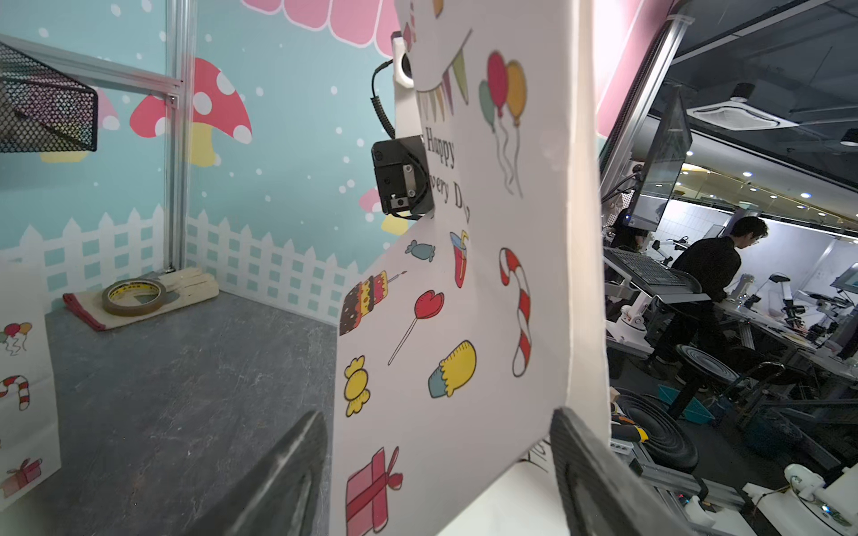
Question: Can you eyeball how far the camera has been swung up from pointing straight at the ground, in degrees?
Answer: 70

